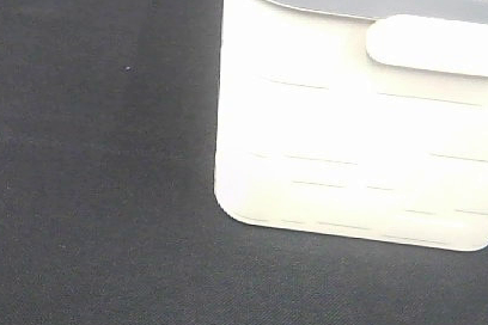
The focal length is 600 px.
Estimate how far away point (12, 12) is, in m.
0.603
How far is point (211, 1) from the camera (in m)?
0.646
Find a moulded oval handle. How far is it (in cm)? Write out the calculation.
Location: (414, 42)
Endpoints: (459, 73), (465, 22)
Apparent size = √((465 - 459)² + (73 - 22)²) = 51 px
Real size ≈ 2.5 cm
Depth = focal length × real size / apparent size = 600 × 2.5 / 51 = 29.4 cm
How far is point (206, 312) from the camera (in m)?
0.407
